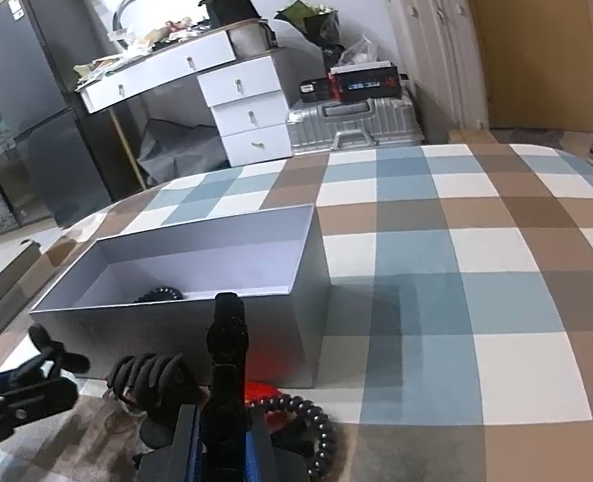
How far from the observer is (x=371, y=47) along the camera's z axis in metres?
1.537

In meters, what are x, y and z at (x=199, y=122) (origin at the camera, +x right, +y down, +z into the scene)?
(-0.526, -0.698, 2.149)

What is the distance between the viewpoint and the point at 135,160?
1944 millimetres

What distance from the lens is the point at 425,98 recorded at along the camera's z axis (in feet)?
4.709

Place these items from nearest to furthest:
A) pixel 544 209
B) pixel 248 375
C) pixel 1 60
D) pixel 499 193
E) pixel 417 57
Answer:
pixel 248 375 < pixel 544 209 < pixel 499 193 < pixel 417 57 < pixel 1 60

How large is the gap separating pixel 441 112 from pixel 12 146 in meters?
2.341

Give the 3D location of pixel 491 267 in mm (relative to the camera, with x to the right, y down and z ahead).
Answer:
(145, 13, 265)

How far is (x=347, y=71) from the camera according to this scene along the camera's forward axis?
1.291 meters

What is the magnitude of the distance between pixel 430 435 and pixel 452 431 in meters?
0.011

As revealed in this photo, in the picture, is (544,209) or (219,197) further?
(219,197)

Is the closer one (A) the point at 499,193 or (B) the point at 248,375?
(B) the point at 248,375

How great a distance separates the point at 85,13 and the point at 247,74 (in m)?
1.234

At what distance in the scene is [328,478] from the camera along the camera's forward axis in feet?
0.505

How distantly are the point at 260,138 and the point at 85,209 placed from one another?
110.1cm

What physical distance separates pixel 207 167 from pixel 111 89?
62.0 cm

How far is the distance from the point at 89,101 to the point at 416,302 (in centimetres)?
195.8

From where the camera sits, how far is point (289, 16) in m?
1.596

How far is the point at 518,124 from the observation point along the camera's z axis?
5.979 ft

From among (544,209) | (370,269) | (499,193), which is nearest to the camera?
(370,269)

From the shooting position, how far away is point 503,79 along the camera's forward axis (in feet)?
5.656

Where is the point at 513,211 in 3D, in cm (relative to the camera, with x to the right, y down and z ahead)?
(20.4, -3.6, 32.9)

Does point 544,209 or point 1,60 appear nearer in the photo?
point 544,209

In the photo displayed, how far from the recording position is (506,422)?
0.159 metres
